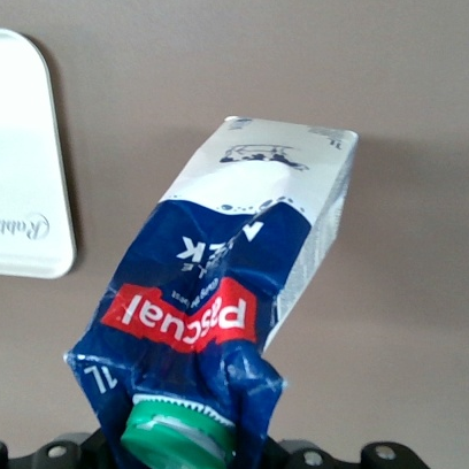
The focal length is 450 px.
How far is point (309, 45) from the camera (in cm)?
31.9
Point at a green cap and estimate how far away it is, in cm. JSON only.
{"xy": [185, 445], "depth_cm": 9.8}
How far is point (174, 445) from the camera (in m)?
0.098
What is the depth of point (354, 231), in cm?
36.8
